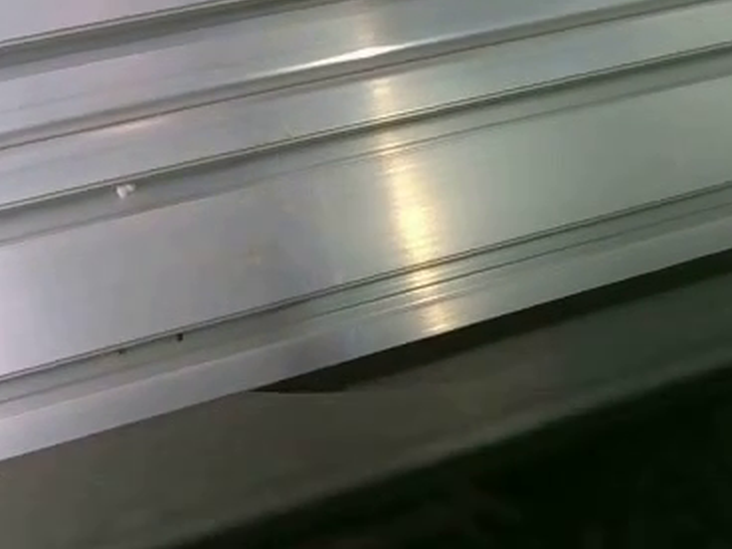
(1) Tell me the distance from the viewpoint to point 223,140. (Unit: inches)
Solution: 8.2 in
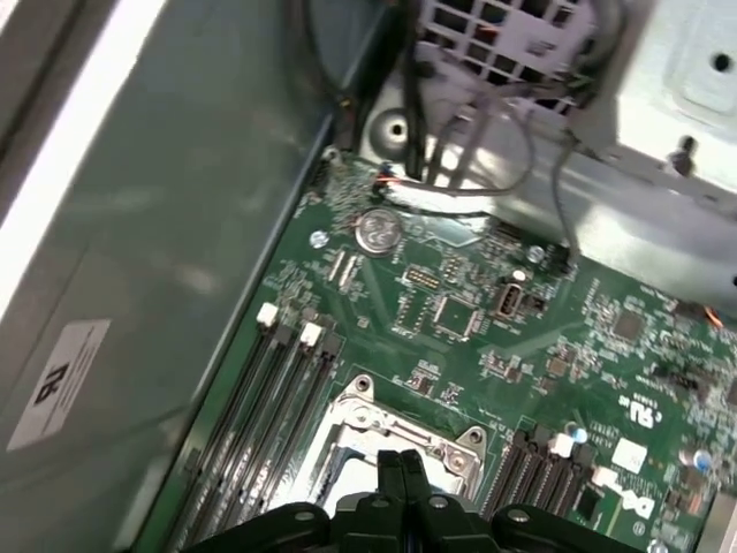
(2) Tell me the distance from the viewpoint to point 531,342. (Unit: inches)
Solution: 8.2 in
